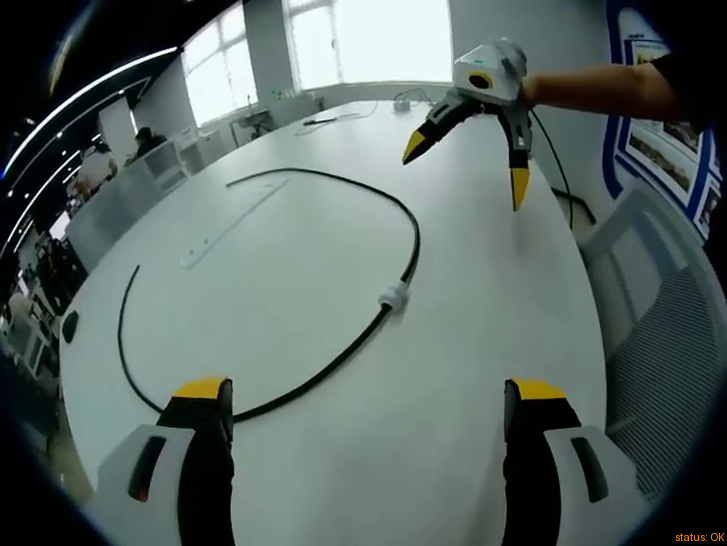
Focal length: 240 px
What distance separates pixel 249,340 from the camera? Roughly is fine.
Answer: 0.22 m.
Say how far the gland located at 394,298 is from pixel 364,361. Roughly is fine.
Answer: Roughly 0.06 m.
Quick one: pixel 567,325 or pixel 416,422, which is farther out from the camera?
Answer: Pixel 567,325 is further away.
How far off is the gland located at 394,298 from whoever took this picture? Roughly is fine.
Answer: Close to 0.22 m.
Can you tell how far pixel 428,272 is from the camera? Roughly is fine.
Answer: Roughly 0.26 m.
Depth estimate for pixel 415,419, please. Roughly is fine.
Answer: It's 0.16 m away.
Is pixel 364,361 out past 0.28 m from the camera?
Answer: Nope.
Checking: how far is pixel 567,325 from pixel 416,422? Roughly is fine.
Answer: Looks like 0.19 m.
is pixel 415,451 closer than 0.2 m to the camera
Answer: Yep.
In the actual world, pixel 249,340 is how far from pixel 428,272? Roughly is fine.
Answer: Around 0.21 m, point to point.
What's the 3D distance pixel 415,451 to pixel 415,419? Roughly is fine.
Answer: About 0.03 m, straight-line.
